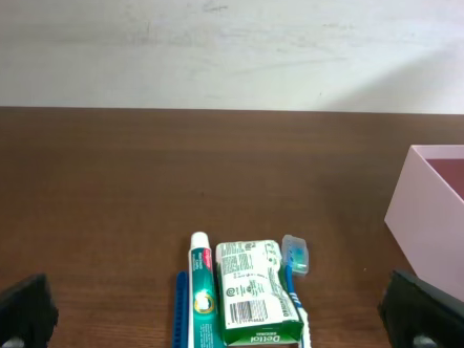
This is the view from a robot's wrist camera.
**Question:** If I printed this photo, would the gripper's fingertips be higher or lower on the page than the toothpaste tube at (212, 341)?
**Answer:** higher

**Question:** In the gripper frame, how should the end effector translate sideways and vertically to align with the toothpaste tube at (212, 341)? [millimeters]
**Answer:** left: 5 millimeters, down: 140 millimeters

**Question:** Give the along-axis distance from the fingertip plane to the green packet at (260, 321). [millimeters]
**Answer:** 93 millimeters

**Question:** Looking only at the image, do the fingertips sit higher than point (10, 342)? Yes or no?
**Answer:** yes

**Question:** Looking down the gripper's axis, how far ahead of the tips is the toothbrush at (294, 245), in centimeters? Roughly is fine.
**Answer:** 19 centimeters

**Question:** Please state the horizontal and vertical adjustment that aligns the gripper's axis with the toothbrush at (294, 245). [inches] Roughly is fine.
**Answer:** right: 3 inches, down: 5 inches

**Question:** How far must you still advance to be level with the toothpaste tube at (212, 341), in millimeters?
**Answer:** 90 millimeters

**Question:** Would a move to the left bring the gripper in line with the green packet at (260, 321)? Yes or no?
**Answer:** no

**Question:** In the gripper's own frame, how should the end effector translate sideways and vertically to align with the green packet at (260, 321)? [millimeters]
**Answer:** right: 28 millimeters, down: 124 millimeters

